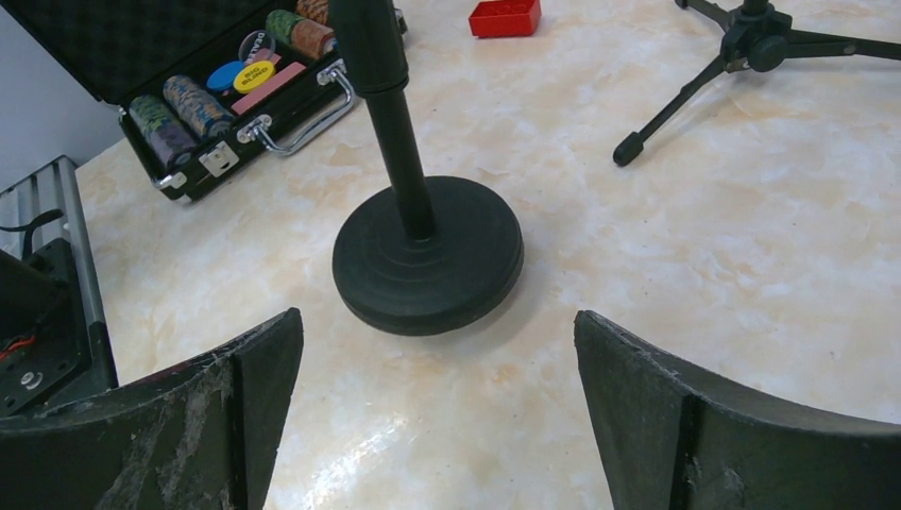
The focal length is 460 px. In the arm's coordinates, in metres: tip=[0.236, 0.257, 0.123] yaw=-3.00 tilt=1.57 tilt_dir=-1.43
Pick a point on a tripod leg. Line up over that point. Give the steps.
Tripod leg: at (630, 148)
Going straight down, the gripper lands at: (503, 437)
Error right in the image ≈ 0.103 m
Error up in the image ≈ 0.172 m
Image right, in the arm's axes = (cos(yaw), sin(yaw)) = (cos(-3.00), sin(-3.00)) = (-0.990, -0.141)
Image up, in the arm's axes = (-sin(yaw), cos(yaw)) = (0.141, -0.990)
Move = error right * image right + error up * image up = 0.103 * (-0.990, -0.141) + 0.172 * (0.141, -0.990) = (-0.078, -0.185) m
Target = tip + move = (0.236, 0.257) + (-0.078, -0.185) = (0.158, 0.072) m
Distance to move = sqrt((-0.078)^2 + (-0.185)^2) = 0.201 m
Lined up already (within 0.02 m)? 0.201 >= 0.02, so no
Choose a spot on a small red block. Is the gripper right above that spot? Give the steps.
Small red block: at (505, 20)
Going straight down, the gripper lands at: (503, 437)
Error right in the image ≈ 0.038 m
Error up in the image ≈ 0.376 m
Image right, in the arm's axes = (cos(yaw), sin(yaw)) = (cos(-3.00), sin(-3.00)) = (-0.990, -0.141)
Image up, in the arm's axes = (-sin(yaw), cos(yaw)) = (0.141, -0.990)
Move = error right * image right + error up * image up = 0.038 * (-0.990, -0.141) + 0.376 * (0.141, -0.990) = (0.015, -0.378) m
Target = tip + move = (0.236, 0.257) + (0.015, -0.378) = (0.251, -0.121) m
Distance to move = sqrt(0.015^2 + (-0.378)^2) = 0.378 m
Lined up (within 0.02 m)? 0.378 >= 0.02, so no
